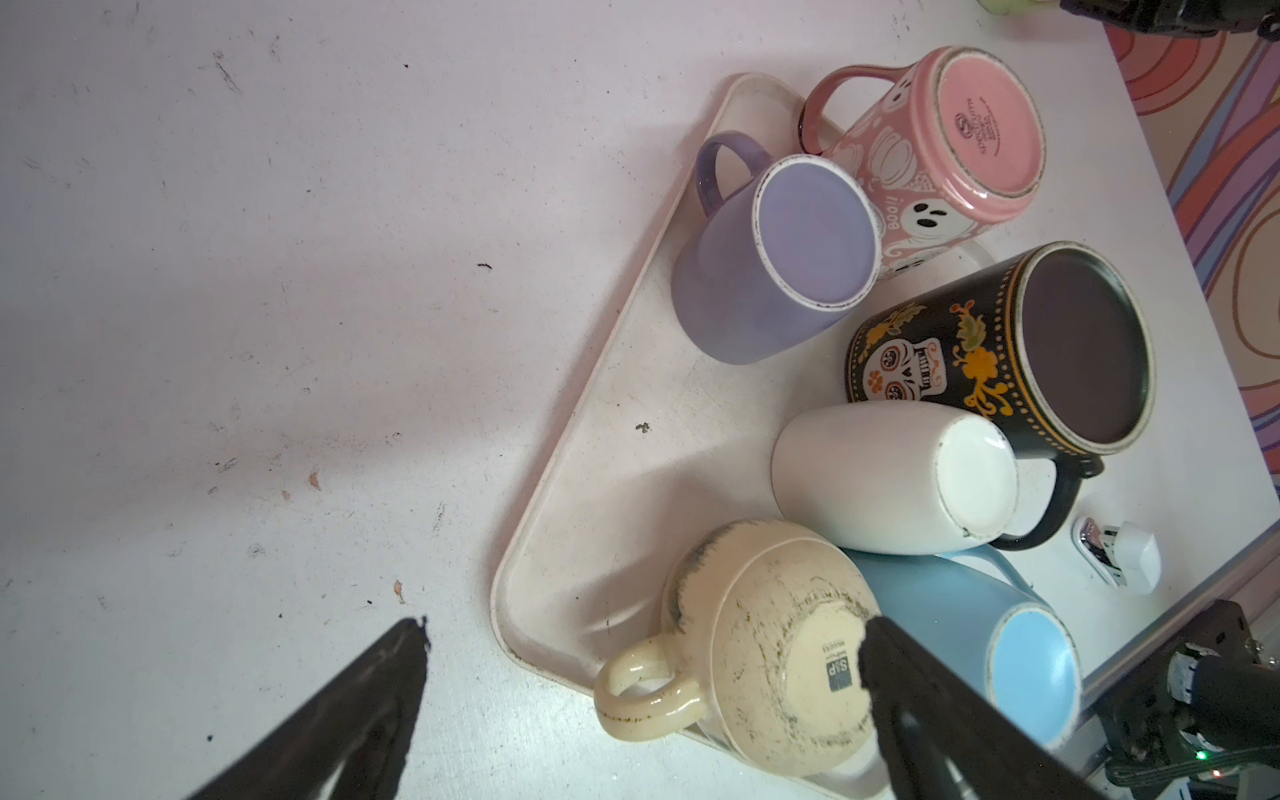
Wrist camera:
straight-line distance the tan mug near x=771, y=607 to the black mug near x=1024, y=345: 16.4 cm
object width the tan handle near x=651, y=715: 3.9 cm
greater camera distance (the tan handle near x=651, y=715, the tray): the tray
